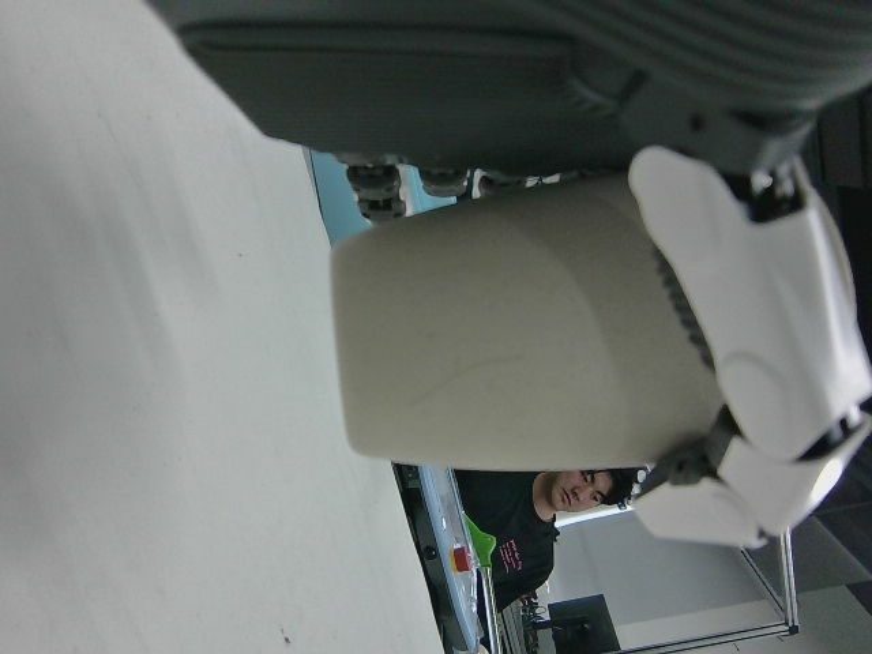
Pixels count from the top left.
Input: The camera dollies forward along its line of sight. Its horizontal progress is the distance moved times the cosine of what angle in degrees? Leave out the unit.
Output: 6
